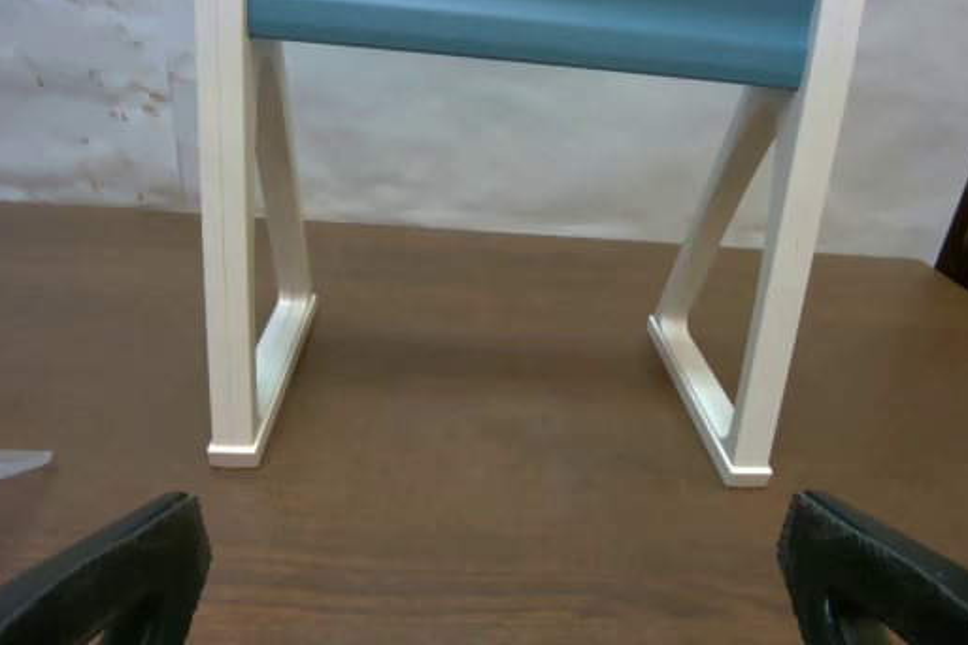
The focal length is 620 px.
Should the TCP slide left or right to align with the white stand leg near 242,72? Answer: I'd say left.
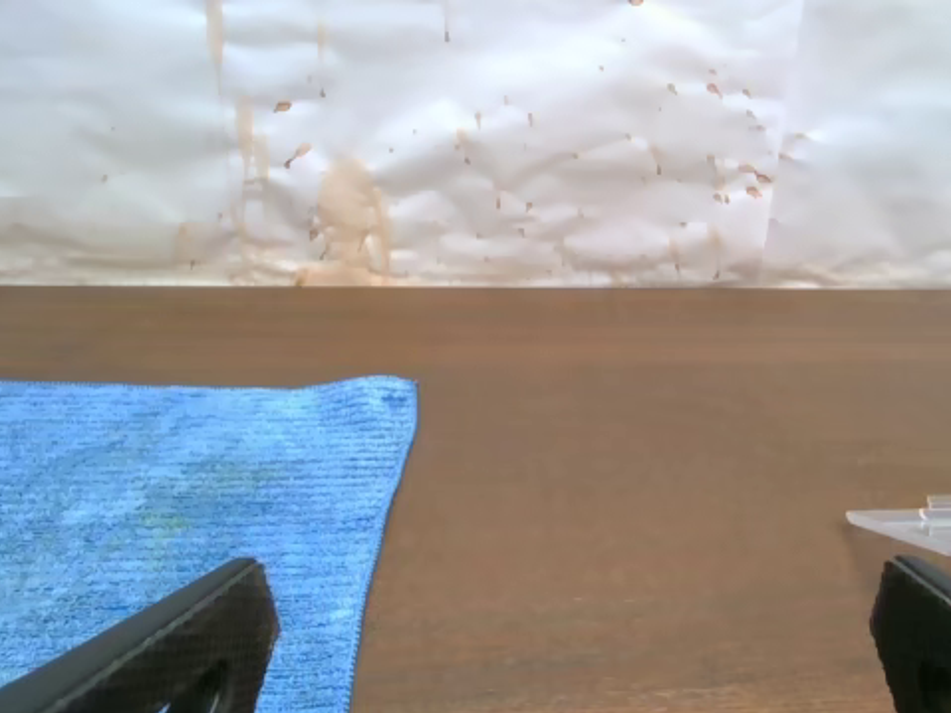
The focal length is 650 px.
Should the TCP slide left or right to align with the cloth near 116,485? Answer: I'd say left.
